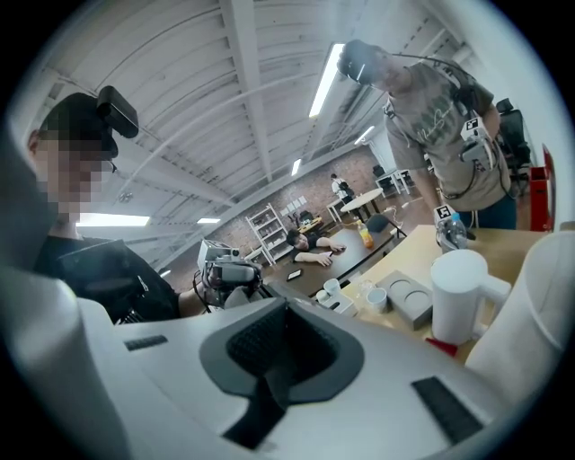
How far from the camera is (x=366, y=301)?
0.498 metres

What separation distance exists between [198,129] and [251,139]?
1.163 metres

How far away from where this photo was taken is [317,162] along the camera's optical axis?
451.6 cm

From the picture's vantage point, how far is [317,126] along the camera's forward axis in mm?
2916

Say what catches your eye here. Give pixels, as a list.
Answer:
- dark strip (261, 405)

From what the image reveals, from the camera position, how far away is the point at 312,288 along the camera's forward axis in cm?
87.6

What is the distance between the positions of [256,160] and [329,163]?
273.1 cm

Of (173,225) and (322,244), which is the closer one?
(322,244)

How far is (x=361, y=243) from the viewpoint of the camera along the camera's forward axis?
3.473 feet

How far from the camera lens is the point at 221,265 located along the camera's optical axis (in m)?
0.252

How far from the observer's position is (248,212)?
14.833 feet

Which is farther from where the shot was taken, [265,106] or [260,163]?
[260,163]

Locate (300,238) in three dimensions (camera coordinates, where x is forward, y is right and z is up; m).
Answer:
(1.588, 0.164, -0.123)

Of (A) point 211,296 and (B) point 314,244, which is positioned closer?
(A) point 211,296

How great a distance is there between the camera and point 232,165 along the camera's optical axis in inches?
115.36

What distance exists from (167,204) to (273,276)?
299.9cm

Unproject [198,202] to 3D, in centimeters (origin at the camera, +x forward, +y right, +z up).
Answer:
(333.1, -246.9, 71.4)

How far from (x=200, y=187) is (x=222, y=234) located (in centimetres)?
223.3
